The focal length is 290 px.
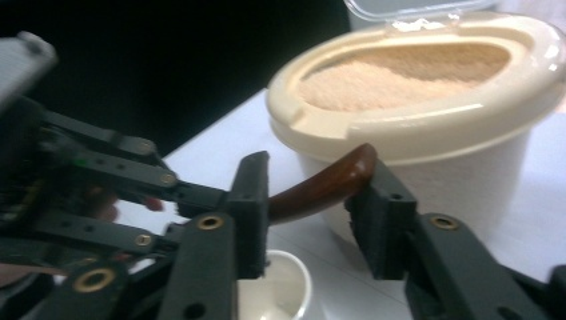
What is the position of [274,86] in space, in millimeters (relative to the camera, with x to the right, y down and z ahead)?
(-7, -60, 238)

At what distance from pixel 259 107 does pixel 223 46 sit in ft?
2.044

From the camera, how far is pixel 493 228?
0.220m

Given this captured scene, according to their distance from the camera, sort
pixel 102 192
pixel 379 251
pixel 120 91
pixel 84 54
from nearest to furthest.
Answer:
pixel 379 251, pixel 102 192, pixel 84 54, pixel 120 91

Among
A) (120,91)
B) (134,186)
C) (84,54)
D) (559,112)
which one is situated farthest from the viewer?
(120,91)

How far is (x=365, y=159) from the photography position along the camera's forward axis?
8.7 centimetres

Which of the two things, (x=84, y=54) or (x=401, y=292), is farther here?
(x=84, y=54)

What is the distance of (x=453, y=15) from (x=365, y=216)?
0.764ft

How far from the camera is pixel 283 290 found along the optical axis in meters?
0.217

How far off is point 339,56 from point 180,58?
89.4 cm

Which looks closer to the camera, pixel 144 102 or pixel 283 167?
pixel 283 167

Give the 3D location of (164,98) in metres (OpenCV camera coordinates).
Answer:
(-0.426, -0.223, 1.048)

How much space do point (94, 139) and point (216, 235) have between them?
0.380 ft

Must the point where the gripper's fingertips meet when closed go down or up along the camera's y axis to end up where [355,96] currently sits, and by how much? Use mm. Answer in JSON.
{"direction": "up", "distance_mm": 51}

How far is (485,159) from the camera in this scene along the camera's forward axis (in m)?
0.167

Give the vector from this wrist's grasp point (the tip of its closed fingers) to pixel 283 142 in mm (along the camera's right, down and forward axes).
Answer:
(-8, -19, 89)

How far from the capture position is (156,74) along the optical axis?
1.000 metres

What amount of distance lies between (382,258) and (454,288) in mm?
25

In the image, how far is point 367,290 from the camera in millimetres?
236

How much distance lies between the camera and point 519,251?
0.737ft

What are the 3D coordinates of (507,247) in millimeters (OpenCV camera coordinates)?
(180, 70, 230)

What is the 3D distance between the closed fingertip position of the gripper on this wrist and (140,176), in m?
0.085

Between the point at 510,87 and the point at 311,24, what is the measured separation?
122.0 centimetres

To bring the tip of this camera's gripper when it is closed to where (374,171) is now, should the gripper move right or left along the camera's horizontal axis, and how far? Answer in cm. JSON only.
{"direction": "right", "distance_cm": 1.9}

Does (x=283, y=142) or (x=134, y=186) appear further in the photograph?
(x=283, y=142)

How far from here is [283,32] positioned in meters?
1.207

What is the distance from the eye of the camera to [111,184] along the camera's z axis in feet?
0.477
